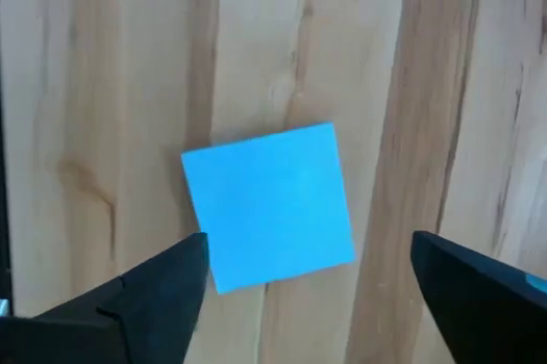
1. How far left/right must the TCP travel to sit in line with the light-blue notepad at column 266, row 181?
19mm to the left
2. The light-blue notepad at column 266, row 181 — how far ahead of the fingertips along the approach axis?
63mm
